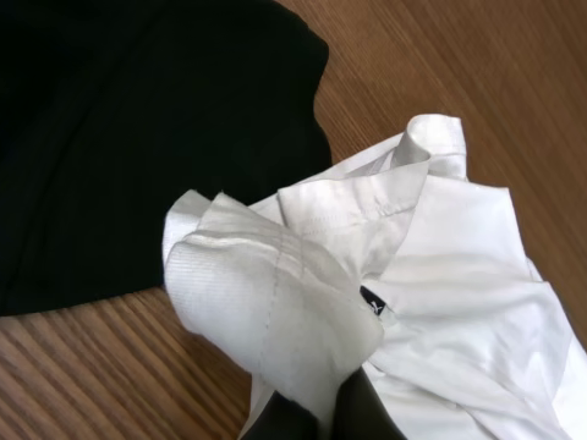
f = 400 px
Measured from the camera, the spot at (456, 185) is 25.3 cm away.
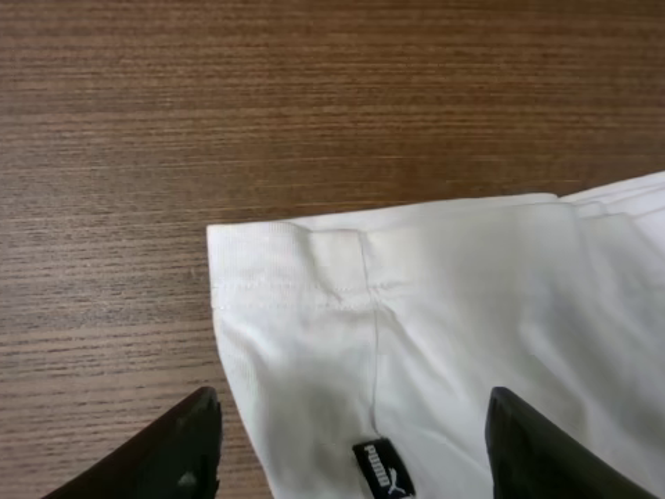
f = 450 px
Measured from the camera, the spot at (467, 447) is 13.5 cm away.
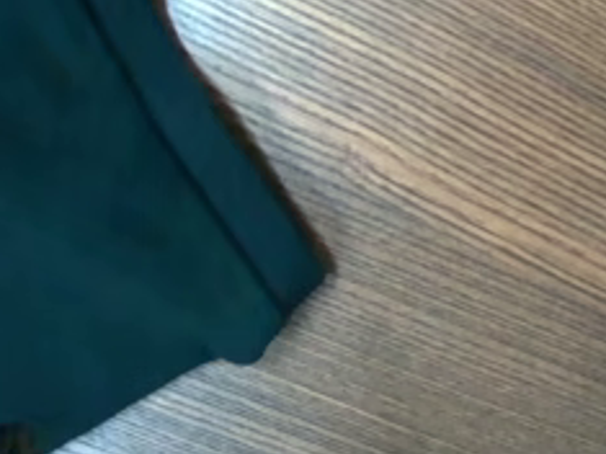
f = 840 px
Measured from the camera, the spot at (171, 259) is 22.2 cm away.
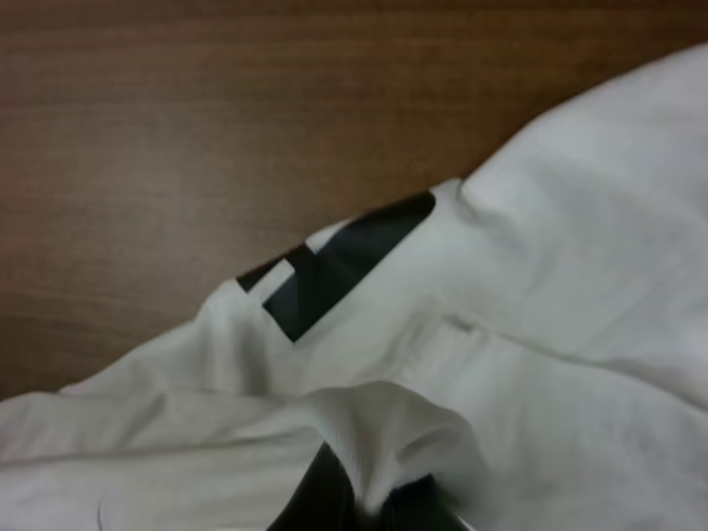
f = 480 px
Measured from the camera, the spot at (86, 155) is 24.6 cm away.
